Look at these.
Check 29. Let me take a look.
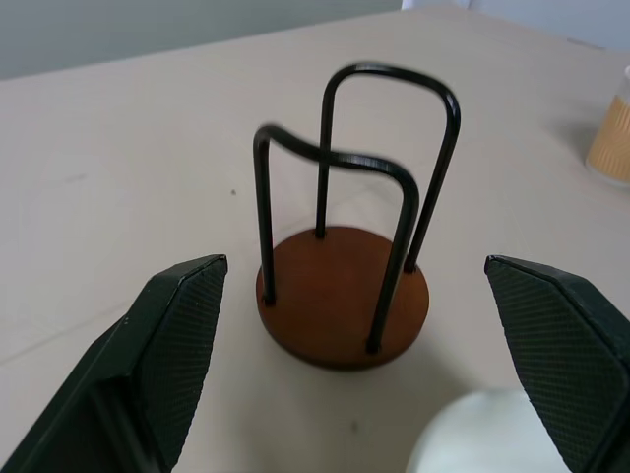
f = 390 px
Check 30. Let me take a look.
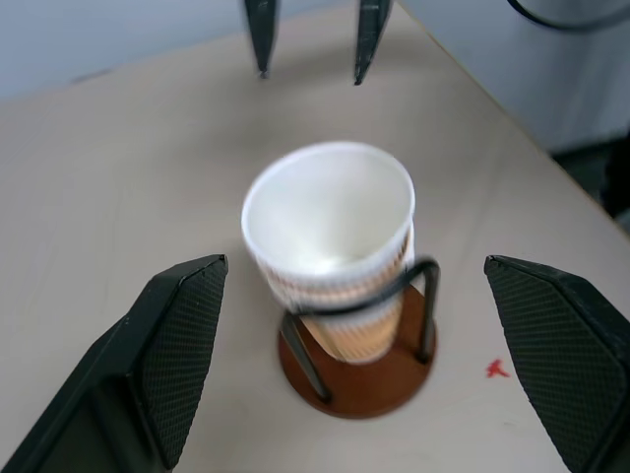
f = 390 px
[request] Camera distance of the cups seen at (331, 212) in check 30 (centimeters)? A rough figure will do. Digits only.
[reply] 21
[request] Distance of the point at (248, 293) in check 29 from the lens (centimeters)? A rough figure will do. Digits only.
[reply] 24
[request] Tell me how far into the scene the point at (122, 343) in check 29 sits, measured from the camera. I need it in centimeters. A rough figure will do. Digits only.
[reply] 6
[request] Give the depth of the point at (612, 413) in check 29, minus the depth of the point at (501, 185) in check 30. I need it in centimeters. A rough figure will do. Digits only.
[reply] -25
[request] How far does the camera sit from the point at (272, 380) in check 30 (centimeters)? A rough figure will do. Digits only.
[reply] 24
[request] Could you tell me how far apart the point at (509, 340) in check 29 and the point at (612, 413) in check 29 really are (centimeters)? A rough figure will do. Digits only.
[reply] 3
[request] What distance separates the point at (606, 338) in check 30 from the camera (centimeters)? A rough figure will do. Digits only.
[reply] 6
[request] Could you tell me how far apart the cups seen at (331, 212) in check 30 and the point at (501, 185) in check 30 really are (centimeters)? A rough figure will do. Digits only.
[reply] 18
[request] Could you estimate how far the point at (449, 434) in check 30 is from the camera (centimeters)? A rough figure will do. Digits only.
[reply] 21
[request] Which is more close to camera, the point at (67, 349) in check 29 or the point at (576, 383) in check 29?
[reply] point at (576, 383) in check 29
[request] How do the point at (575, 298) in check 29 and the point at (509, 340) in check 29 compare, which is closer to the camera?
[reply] point at (575, 298) in check 29
